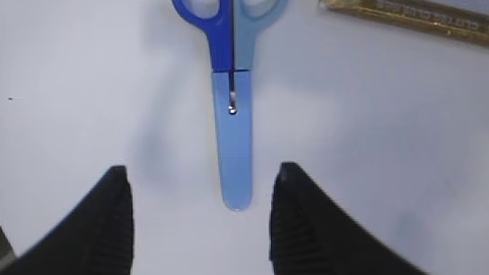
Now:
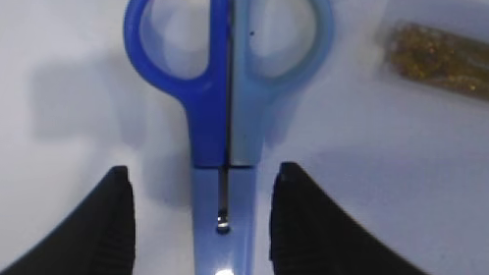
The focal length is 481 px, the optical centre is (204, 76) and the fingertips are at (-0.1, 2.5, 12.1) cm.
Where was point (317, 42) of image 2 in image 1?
out of view
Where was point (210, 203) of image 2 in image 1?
[224, 92]
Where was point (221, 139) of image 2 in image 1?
[229, 54]
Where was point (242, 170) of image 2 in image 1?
[242, 72]
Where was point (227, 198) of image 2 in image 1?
[234, 91]
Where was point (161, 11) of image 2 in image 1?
out of view
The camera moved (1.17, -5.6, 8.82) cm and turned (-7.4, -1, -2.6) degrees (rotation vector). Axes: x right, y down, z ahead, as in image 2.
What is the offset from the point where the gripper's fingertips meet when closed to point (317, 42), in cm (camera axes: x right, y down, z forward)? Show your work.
Same point in image 1: out of view, so can't triangulate
Estimated depth ≈ 12.8 cm
Right of the camera = (x - centre x) · depth / focal length = (317 - 204) · 12.8 / 481 = 3.0 cm
Down from the camera = (y - centre y) · depth / focal length = (42 - 76) · 12.8 / 481 = -0.9 cm
From the fingertips = (right, down, depth) - fingertips = (3.0, -0.9, 12.8) - (-0.1, 2.5, 12.1) = (3.1, -3.4, 0.7) cm
Is that point where the fingertips would close? no
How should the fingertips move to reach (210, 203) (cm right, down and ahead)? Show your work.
Same point in image 1: (224, 92)
Lens distortion: small
Without the rotation = (224, 92) rotated by (7.4, 1, 2.6) degrees = (233, 31)
Shift in y = 31 - 203 = -172 px
Pixels from centre = 31 - 76 = -45 px
Depth = (focal length · move down - pixels from centre · move ahead) / shift = (481 · (-5.6) - (-45) · 8.82) / (-172) = (-2693.6 - (-396.9)) / (-172) = -2296.7 / (-172) = 13.4 cm
Right of the camera = (x - centre x) · depth / focal length = (210 - 204) · 13.4 / 481 = 0.2 cm
Down from the camera = (y - centre y) · depth / focal length = (203 - 76) · 13.4 / 481 = 3.5 cm
From the fingertips = (right, down, depth) - fingertips = (0.2, 3.5, 13.4) - (-0.1, 2.5, 12.1) = (0.3, 1.0, 1.3) cm
Is that point where the fingertips would close? maybe
